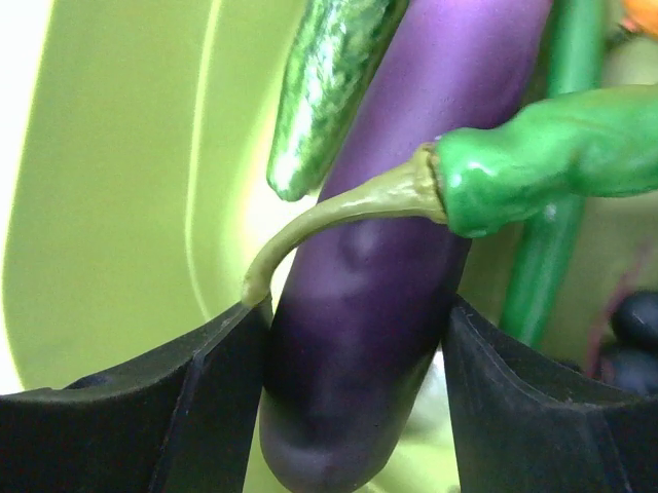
Quick one: depth of the spot at x=442, y=306?
11 cm

How far away from the viewer does the spot at x=222, y=99 sit?
15 cm

So how far away from us is the spot at x=510, y=387 in this picture?
7 cm

Is distance camera to the spot at x=150, y=155 smaller than 25 cm? (Y/N)
Y

What's the distance from my viewpoint to the spot at x=569, y=50?
11 cm

Give the depth of the spot at x=162, y=339 relative to the camera.
16 cm

